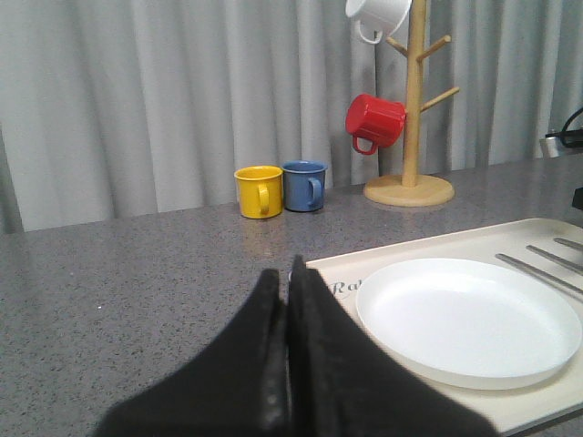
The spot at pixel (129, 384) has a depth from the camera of 0.359 m.
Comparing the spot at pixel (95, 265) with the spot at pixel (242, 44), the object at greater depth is the spot at pixel (242, 44).
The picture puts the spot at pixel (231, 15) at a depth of 0.700 m.
